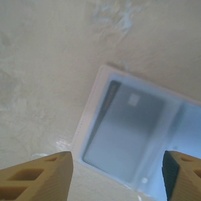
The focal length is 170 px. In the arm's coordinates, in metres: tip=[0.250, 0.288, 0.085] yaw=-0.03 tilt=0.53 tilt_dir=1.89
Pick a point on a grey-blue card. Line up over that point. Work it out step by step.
Grey-blue card: pixel (122, 125)
Where the gripper would land: (132, 136)
Error right in the picture ≈ -0.009 m
Error up in the picture ≈ 0.011 m
Picture right, in the arm's axes = (cos(yaw), sin(yaw)) = (cos(-0.03), sin(-0.03)) = (1.000, -0.030)
Picture up, in the arm's axes = (-sin(yaw), cos(yaw)) = (0.030, 1.000)
Move = error right × picture right + error up × picture up = -0.009 × (1.000, -0.030) + 0.011 × (0.030, 1.000) = (-0.009, 0.011) m
Target = tip + move = (0.250, 0.288) + (-0.009, 0.011) = (0.241, 0.299) m
Length of the move = √((-0.009)² + 0.011²) = 0.014 m
Lined up to begin with (within 0.02 m)? 0.014 < 0.02, so yes
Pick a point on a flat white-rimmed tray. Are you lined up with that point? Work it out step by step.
Flat white-rimmed tray: pixel (89, 113)
Where the gripper would land: (132, 136)
Error right in the picture ≈ -0.045 m
Error up in the picture ≈ 0.022 m
Picture right, in the arm's axes = (cos(yaw), sin(yaw)) = (cos(-0.03), sin(-0.03)) = (1.000, -0.030)
Picture up, in the arm's axes = (-sin(yaw), cos(yaw)) = (0.030, 1.000)
Move = error right × picture right + error up × picture up = -0.045 × (1.000, -0.030) + 0.022 × (0.030, 1.000) = (-0.044, 0.023) m
Target = tip + move = (0.250, 0.288) + (-0.044, 0.023) = (0.206, 0.311) m
Length of the move = √((-0.044)² + 0.023²) = 0.050 m
Lined up (within 0.02 m)? 0.050 ≥ 0.02, so no
